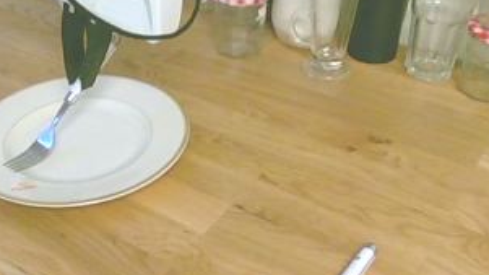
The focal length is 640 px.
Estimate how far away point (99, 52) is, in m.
0.68
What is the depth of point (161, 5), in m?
0.59
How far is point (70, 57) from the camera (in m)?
0.70
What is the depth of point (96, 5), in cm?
63.2
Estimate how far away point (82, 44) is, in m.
0.69
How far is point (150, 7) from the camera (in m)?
0.59
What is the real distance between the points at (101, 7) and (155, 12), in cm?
6.8
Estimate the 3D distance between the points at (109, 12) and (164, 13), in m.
0.06
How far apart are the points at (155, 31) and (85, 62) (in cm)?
11.6
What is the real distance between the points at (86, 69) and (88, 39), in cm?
3.5
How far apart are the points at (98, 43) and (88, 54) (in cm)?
1.9
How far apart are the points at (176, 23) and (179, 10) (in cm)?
1.3
